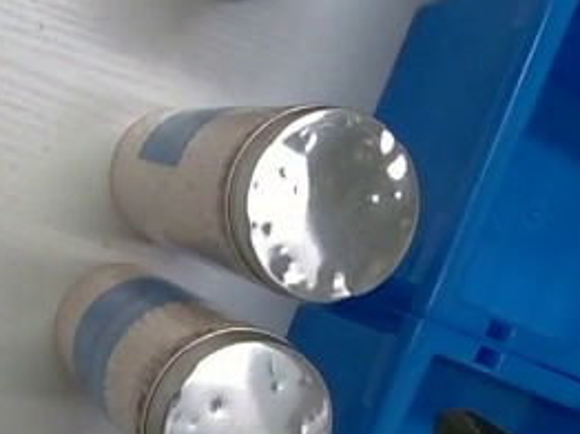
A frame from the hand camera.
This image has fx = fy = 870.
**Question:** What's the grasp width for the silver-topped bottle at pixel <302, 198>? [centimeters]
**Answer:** 5.2

